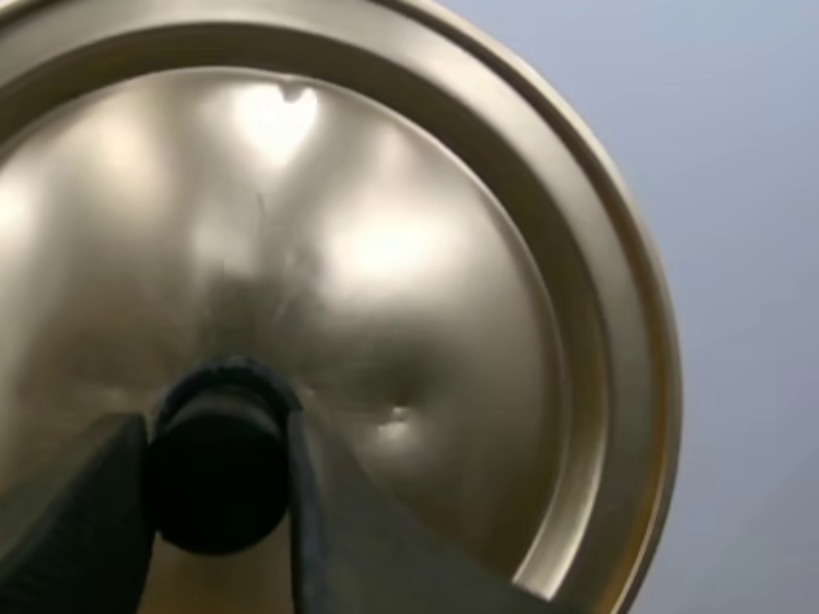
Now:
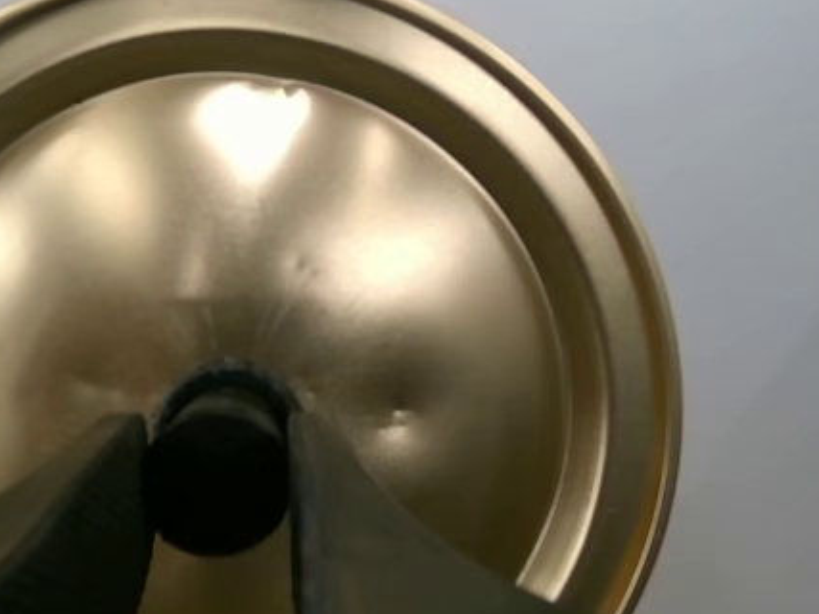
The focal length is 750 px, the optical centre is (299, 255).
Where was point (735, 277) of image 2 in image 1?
[755, 366]
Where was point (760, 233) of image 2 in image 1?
[783, 322]
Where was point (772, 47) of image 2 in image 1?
[804, 133]
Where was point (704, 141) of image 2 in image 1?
[731, 224]
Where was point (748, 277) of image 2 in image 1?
[768, 367]
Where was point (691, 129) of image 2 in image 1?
[719, 211]
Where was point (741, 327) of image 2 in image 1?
[758, 419]
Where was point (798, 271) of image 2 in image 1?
out of view
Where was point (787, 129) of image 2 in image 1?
[815, 218]
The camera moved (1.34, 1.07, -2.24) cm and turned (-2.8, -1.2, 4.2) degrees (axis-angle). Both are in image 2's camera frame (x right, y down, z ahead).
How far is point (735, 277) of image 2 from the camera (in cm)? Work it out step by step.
Match in image 1: (755, 366)
Lens distortion: small
Without the rotation = (755, 366) rotated by (2.8, 1.2, -4.2) degrees = (780, 296)
Shift in x = 780 - 735 = 45 px
Pixels from centre = 780 - 299 = 481 px
Depth = (focal length * move right - pixels from centre * move ahead) / shift = (750 * 1.34 - 481 * (-2.24)) / 45 = (1005 - (-1077.44)) / 45 = 2082.44 / 45 = 46.3 cm
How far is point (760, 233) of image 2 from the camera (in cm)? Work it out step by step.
Match in image 1: (783, 322)
Lens distortion: small
Without the rotation = (783, 322) rotated by (2.8, 1.2, -4.2) degrees = (807, 249)
Shift in x = 807 - 760 = 47 px
Pixels from centre = 807 - 299 = 508 px
Depth = (focal length * move right - pixels from centre * move ahead) / shift = (750 * 1.34 - 508 * (-2.24)) / 47 = (1005 - (-1137.92)) / 47 = 2142.92 / 47 = 45.6 cm
